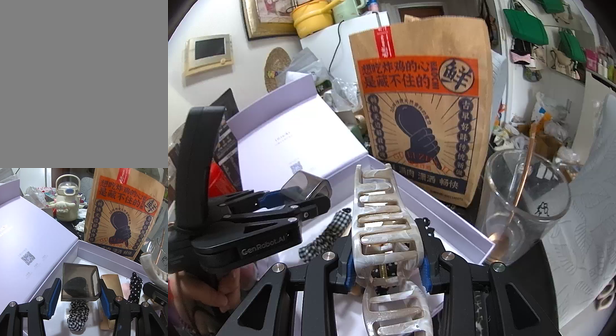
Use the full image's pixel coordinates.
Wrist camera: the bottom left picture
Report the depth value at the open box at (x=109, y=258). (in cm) I'd say 20.8cm.
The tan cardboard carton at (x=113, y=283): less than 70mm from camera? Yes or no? no
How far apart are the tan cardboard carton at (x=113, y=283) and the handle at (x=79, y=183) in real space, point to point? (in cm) Around 36.1cm, point to point.
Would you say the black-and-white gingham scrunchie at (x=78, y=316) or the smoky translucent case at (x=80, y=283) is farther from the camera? The black-and-white gingham scrunchie is the farther one.
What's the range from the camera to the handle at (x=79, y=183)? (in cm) The depth is 30.2cm.
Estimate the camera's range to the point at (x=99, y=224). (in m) Around 0.186m.
